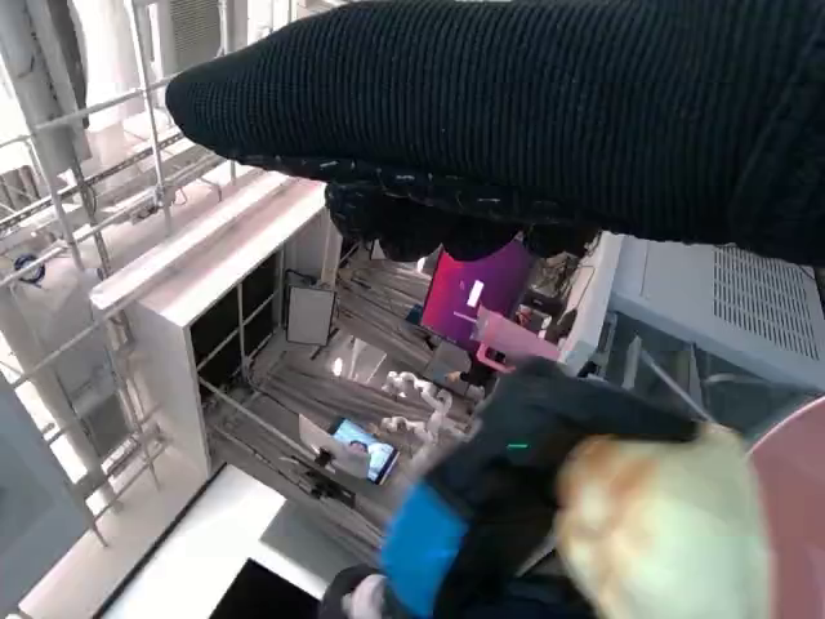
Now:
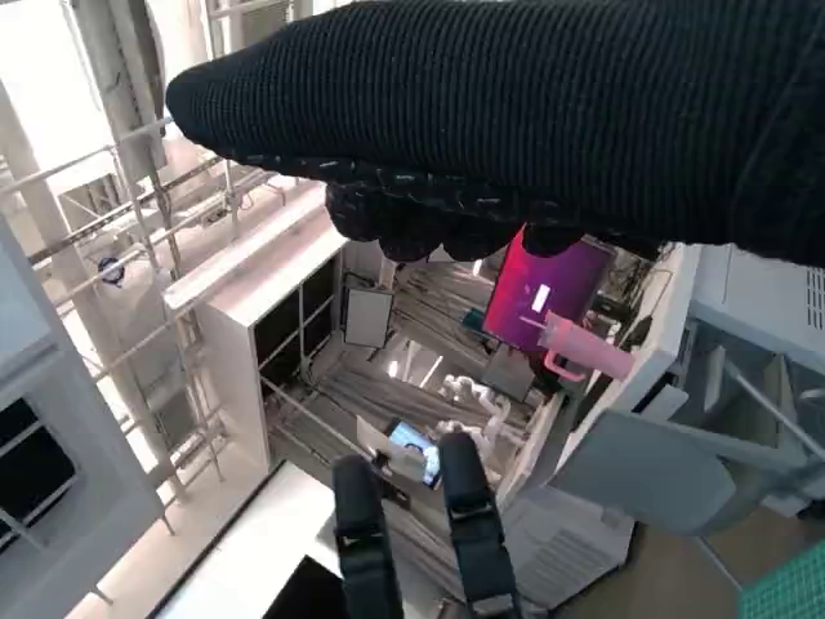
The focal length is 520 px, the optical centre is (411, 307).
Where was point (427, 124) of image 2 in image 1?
on the gripper
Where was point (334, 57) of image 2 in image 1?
on the gripper
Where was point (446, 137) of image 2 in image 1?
on the gripper
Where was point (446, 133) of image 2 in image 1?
on the gripper
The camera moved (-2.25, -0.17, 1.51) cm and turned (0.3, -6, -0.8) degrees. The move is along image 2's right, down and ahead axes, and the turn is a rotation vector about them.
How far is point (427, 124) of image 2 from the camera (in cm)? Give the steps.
In image 1: it moves with the camera, so can't triangulate
Estimated depth ≈ 6.8 cm
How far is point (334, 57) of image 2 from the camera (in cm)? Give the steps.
In image 1: it moves with the camera, so can't triangulate
Estimated depth ≈ 7.1 cm
